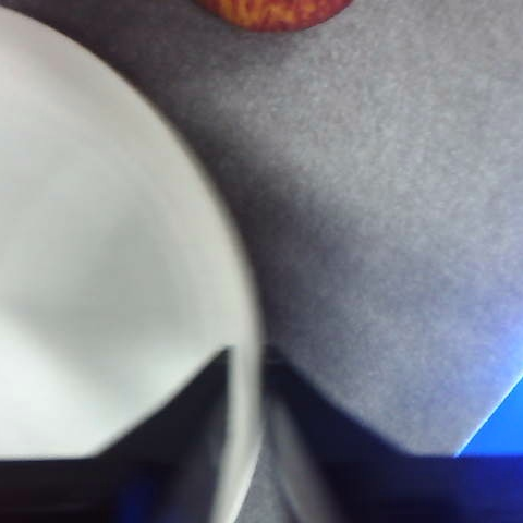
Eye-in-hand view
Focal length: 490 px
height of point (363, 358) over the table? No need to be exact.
Its height is 0 centimeters.
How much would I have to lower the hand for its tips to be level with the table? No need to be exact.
I'd estimate 3 centimeters.
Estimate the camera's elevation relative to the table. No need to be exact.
It's 15 centimeters up.
